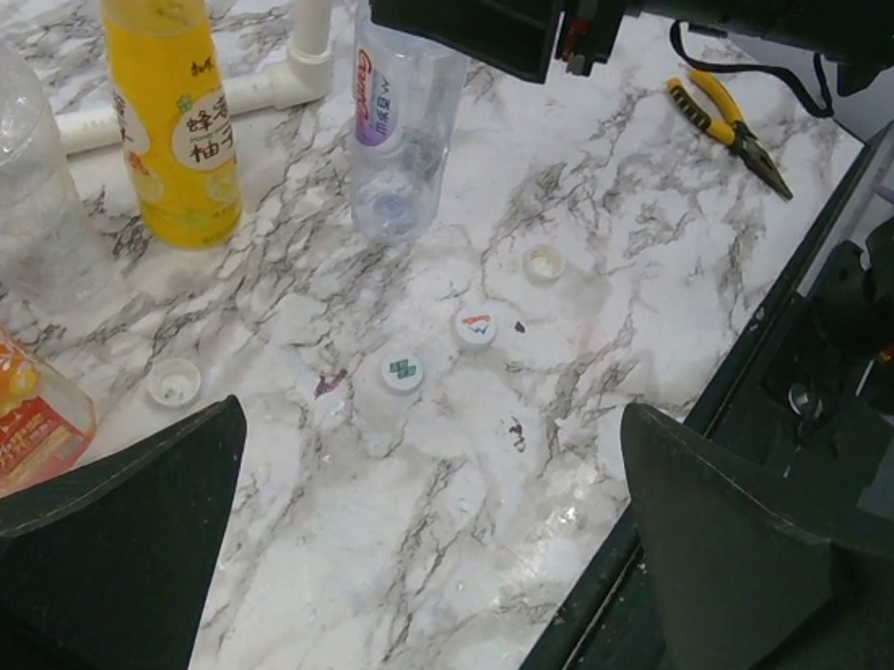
Toward the yellow bottle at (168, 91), the white cap at (174, 378) must move in the image in this vertical direction: up.
For horizontal centring in the image, the yellow bottle has to move to the right.
